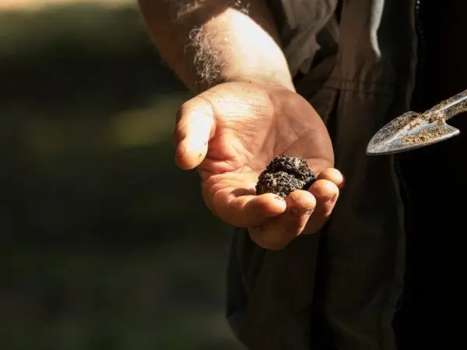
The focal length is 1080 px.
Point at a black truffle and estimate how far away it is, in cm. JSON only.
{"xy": [285, 176], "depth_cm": 73.9}
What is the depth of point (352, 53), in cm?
75.4
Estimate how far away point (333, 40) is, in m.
0.818
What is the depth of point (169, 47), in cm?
87.8
